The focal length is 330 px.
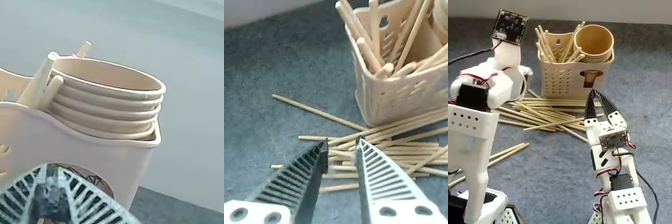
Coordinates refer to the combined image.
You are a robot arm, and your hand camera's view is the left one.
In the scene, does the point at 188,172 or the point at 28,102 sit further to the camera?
the point at 188,172

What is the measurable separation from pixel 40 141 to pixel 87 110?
33 mm

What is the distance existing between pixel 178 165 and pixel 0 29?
12.26 inches

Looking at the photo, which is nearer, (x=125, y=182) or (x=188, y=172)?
(x=125, y=182)

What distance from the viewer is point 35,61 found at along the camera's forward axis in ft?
1.509

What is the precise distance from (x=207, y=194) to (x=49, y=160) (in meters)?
0.349

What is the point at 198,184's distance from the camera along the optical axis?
478 millimetres

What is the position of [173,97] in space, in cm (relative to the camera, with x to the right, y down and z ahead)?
(8.0, -1.9, 45.2)

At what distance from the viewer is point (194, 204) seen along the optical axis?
0.483 m

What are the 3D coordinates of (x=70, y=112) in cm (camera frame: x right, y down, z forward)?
(-2.2, 0.0, 17.6)

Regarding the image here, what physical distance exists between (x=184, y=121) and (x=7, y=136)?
316mm

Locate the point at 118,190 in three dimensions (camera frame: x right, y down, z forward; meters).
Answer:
(0.003, 0.044, 0.190)

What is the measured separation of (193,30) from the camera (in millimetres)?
425

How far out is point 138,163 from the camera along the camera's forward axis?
0.186m

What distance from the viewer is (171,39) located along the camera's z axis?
43.2 cm

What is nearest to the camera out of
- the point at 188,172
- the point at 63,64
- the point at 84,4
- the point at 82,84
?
the point at 82,84

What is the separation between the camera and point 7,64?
0.465m

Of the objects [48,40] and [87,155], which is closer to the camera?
[87,155]

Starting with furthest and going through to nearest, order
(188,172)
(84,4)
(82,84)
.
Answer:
(188,172) > (84,4) > (82,84)

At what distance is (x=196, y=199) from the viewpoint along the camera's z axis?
0.484 meters

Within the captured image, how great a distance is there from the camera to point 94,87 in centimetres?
17.0

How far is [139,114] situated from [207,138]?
0.303 metres

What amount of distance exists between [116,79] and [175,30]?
0.219 metres
